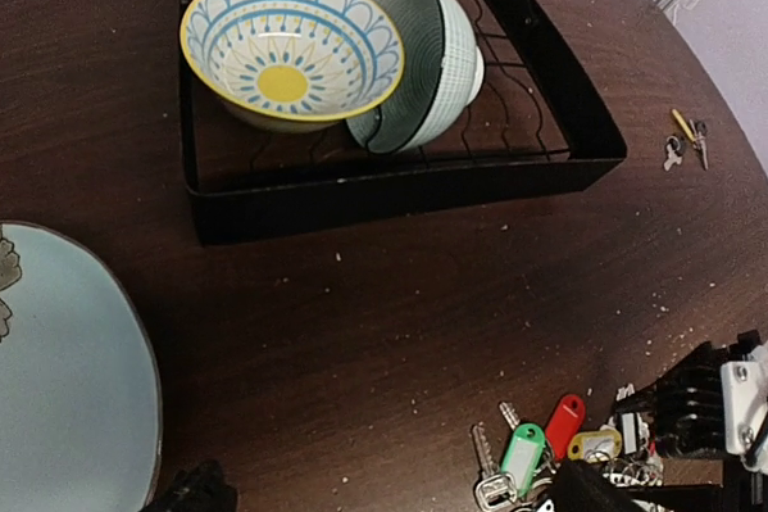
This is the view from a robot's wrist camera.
With respect to the gripper tips, the lateral displacement of the dish rack at <539, 134> is 4.3in right.
According to the wrist camera, the dish rack at <539, 134> sits relative to the claw's center line at 1.9in up.
The along-axis distance from the fingertips to the dish rack at <539, 134> works out to 10.3in.
